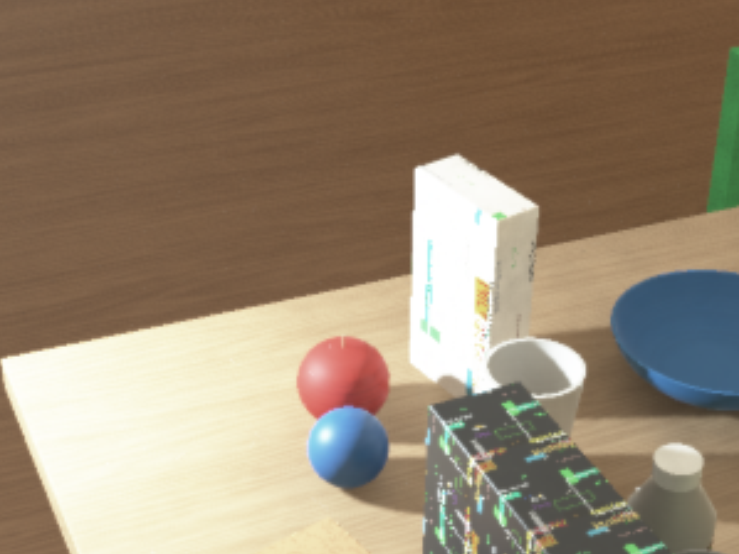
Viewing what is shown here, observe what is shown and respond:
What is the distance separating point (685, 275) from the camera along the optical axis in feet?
4.255

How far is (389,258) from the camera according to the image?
2.845 meters

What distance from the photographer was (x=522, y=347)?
1121 millimetres

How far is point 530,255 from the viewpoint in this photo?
45.01 inches

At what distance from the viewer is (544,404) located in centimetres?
106.5

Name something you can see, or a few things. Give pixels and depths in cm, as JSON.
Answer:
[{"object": "ball", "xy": [347, 448], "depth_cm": 109.6}, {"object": "bowl", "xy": [715, 337], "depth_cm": 128.7}]

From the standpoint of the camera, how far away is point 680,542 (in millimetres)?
942

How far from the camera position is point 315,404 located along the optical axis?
3.816ft
